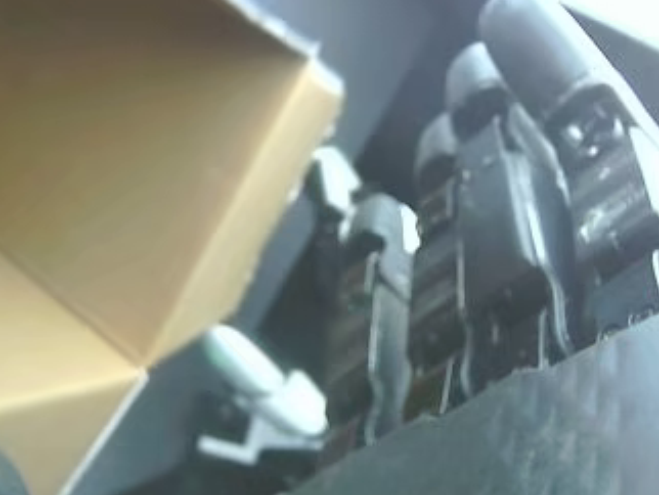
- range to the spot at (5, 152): 30.9 cm.
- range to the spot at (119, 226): 28.6 cm.
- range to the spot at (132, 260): 28.3 cm.
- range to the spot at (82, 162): 29.4 cm.
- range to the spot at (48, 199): 30.0 cm.
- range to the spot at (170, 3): 28.1 cm.
